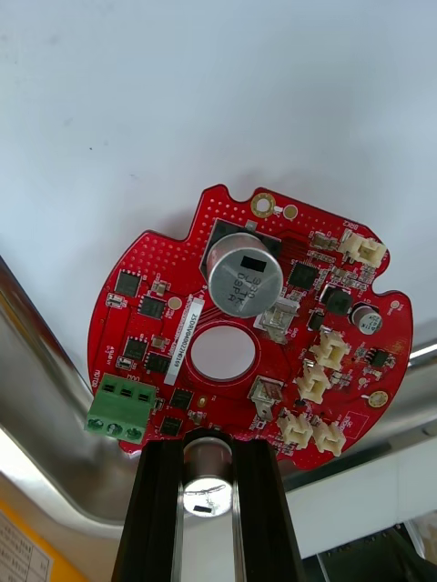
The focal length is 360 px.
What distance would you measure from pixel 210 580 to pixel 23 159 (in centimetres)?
27.8

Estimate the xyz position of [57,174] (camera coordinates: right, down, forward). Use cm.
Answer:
(-4.3, -3.1, 10.0)

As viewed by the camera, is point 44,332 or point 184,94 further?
point 44,332

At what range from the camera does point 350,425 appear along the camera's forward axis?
12.2cm

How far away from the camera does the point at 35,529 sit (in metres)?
0.17

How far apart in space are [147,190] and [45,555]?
19.5 cm

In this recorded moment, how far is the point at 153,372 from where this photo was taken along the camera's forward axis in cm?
10.6

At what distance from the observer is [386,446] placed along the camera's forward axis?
14.3 cm

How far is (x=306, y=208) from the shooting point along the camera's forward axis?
9.5 cm

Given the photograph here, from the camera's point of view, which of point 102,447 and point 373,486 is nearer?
point 102,447

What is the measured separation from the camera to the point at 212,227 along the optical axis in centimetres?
9.4

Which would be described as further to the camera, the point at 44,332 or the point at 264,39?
the point at 44,332

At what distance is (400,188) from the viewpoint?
4.83 inches

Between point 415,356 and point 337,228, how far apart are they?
9.7 centimetres

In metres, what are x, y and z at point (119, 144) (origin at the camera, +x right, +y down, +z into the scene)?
(-0.025, -0.039, 0.100)

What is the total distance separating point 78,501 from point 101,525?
14mm

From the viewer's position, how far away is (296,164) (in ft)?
0.37

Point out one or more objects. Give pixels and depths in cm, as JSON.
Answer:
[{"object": "red circuit board", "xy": [163, 313], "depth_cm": 10.0}]
